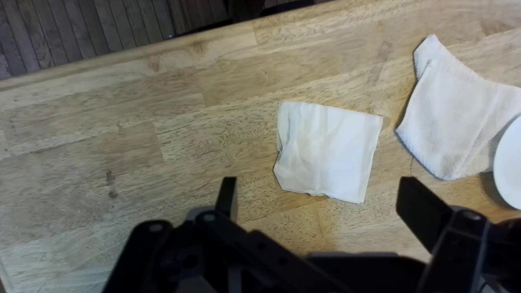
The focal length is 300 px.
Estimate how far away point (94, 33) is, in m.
1.244
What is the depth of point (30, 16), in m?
1.210
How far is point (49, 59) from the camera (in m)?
1.244
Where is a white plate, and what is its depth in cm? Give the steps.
Pixel: (507, 158)
Edges: (507, 128), (507, 202)
Apparent size = 202 - 128 = 74 px
Actual size: about 12.6 cm
Distance = focal length * actual size / apparent size = 300 * 12.6 / 74 = 51.1 cm
